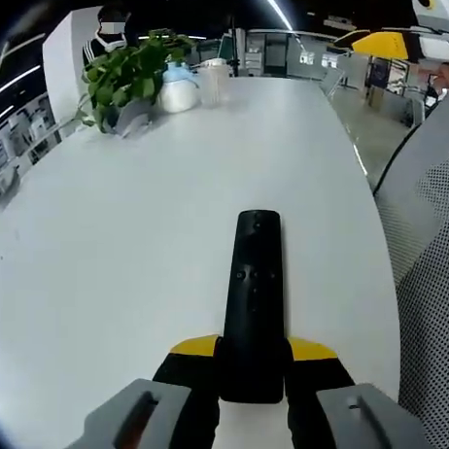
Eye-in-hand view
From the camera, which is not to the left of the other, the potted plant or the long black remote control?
The long black remote control.

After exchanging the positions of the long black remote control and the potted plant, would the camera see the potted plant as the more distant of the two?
No.

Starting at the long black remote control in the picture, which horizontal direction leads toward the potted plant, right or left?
Left.

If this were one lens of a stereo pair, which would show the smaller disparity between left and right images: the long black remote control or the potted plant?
The potted plant.

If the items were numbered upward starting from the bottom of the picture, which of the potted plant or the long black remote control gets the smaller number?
The long black remote control.

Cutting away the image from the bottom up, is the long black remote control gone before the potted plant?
Yes.

